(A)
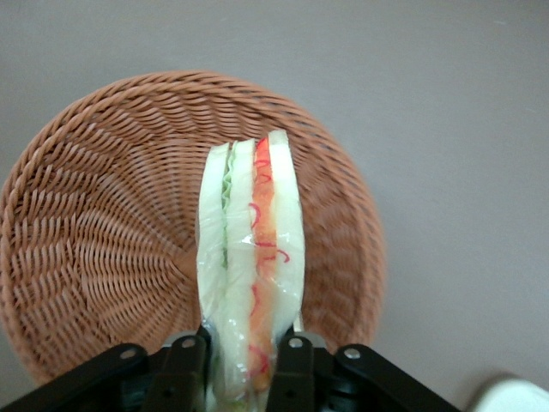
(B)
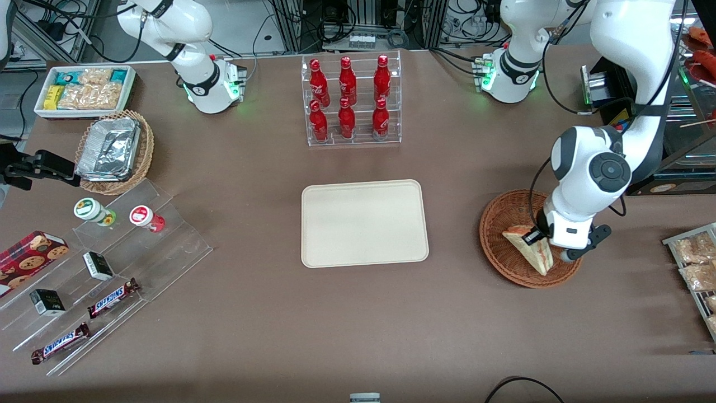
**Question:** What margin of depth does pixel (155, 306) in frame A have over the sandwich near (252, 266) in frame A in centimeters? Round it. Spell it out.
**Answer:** sixteen centimetres

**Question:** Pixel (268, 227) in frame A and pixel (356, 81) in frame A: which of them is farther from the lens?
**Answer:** pixel (356, 81) in frame A

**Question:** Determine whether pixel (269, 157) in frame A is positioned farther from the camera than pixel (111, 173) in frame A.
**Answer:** no

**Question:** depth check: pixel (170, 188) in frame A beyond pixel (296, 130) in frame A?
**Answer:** yes

